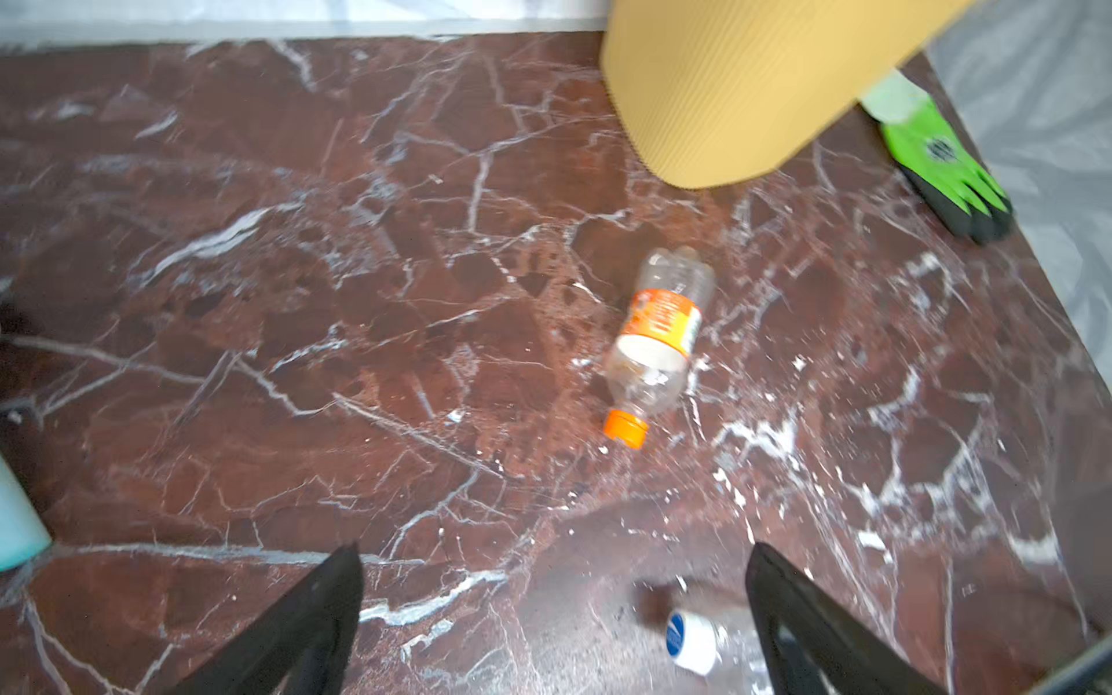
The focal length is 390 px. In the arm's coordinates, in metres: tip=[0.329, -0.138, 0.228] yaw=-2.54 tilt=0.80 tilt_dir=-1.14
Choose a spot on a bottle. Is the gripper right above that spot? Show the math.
Bottle: at (646, 360)
Where the gripper would land: (499, 512)
Error right in the image ≈ 0.104 m
Error up in the image ≈ 0.102 m
Image right, in the arm's axes = (cos(yaw), sin(yaw)) = (cos(-2.54), sin(-2.54)) = (-0.824, -0.566)
Image up, in the arm's axes = (-sin(yaw), cos(yaw)) = (0.566, -0.824)
Move = error right · image right + error up · image up = 0.104 · (-0.824, -0.566) + 0.102 · (0.566, -0.824) = (-0.028, -0.143) m
Goal = tip + move = (0.329, -0.138) + (-0.028, -0.143) = (0.301, -0.281) m
Length of the move = √((-0.028)² + (-0.143)²) = 0.146 m
Lined up (within 0.02 m)? 0.146 ≥ 0.02, so no
